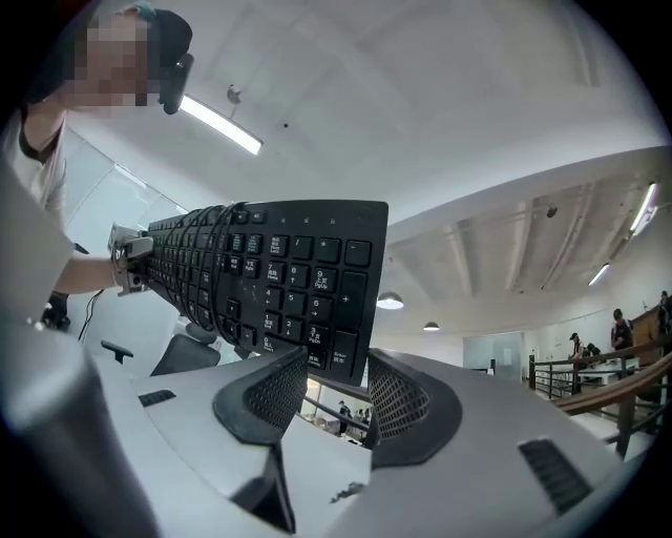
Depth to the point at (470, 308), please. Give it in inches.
163.4
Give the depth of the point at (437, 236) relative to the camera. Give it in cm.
278.5
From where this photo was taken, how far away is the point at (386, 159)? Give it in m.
1.609
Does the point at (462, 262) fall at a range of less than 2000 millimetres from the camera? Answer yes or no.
No.
